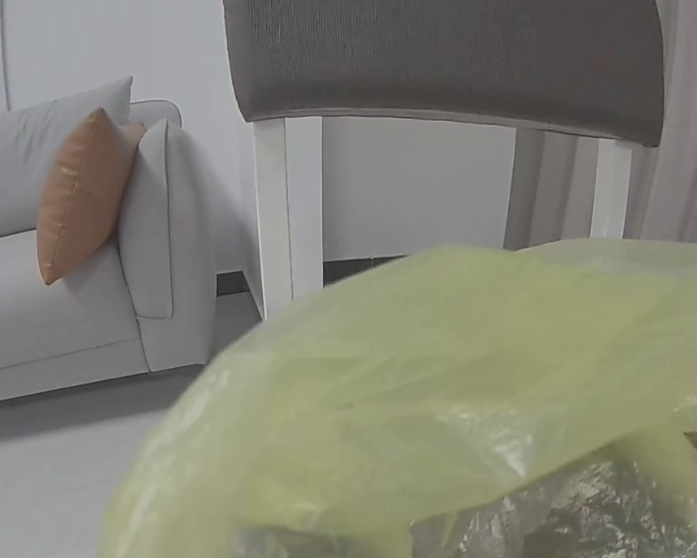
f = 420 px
The z-distance from the camera to pixel <77, 457> is 77.9 centimeters.
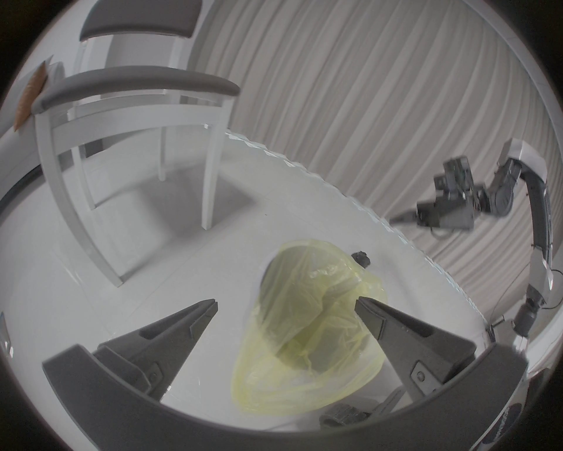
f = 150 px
The z-distance from the camera to pixel <312, 225> is 77.8 centimeters.
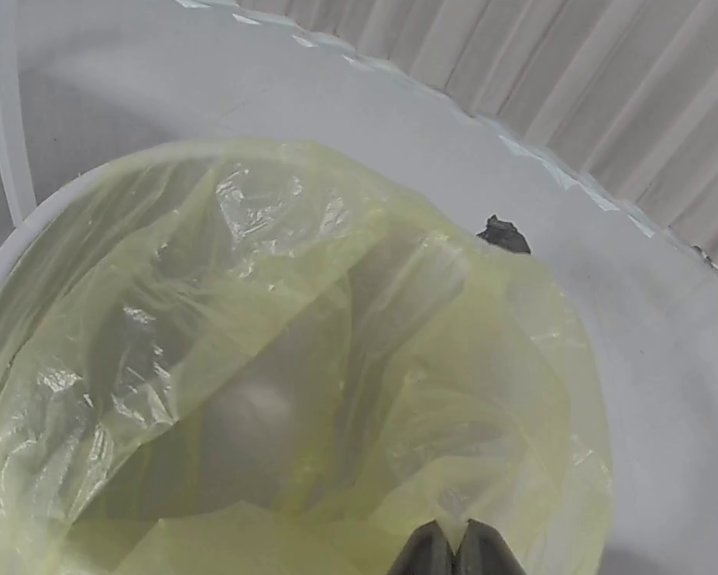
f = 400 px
The z-distance from the camera to pixel <438, 115> is 109.4 centimeters.
